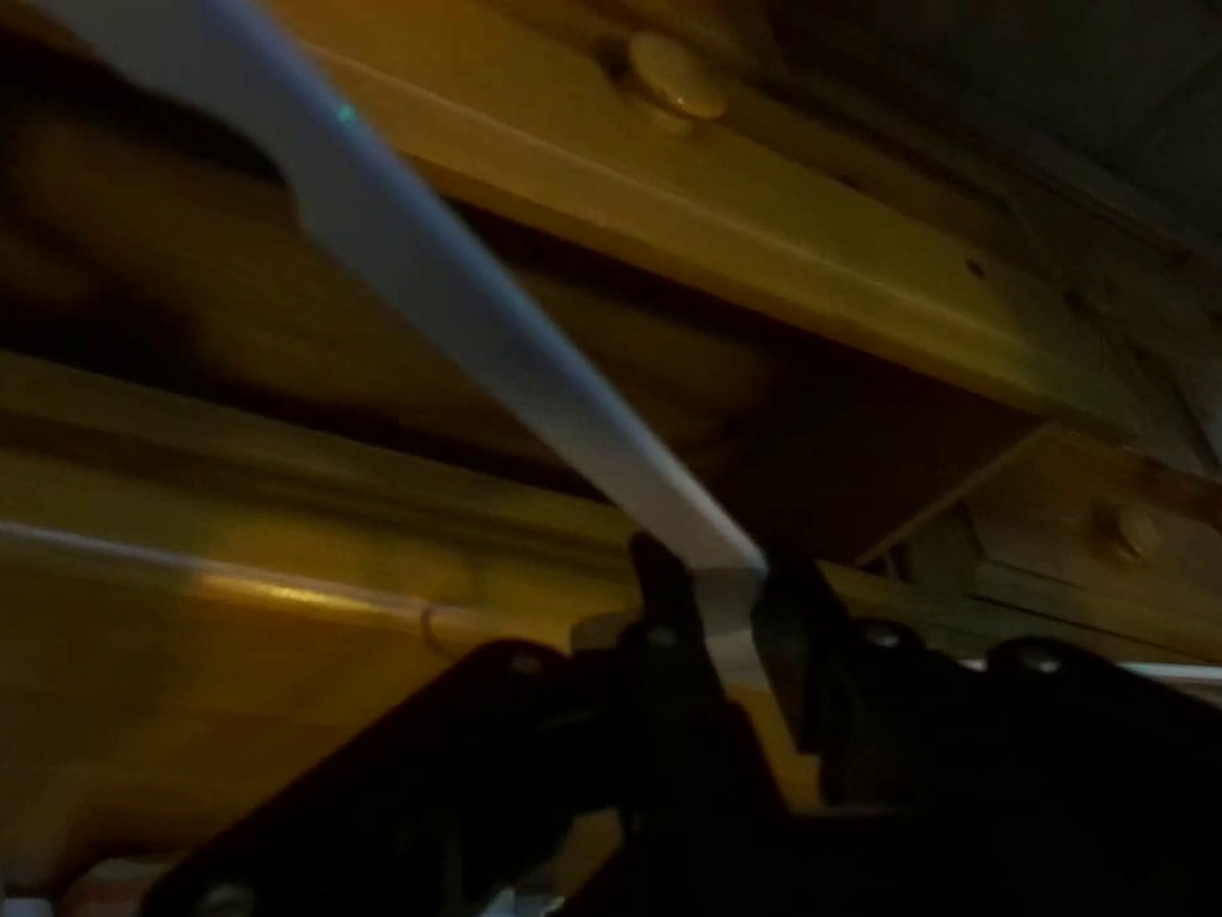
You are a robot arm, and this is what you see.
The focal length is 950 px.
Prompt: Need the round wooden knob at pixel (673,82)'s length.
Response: My estimate is 4.2 centimeters.

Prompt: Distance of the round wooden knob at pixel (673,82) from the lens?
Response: About 34.9 centimeters from the camera.

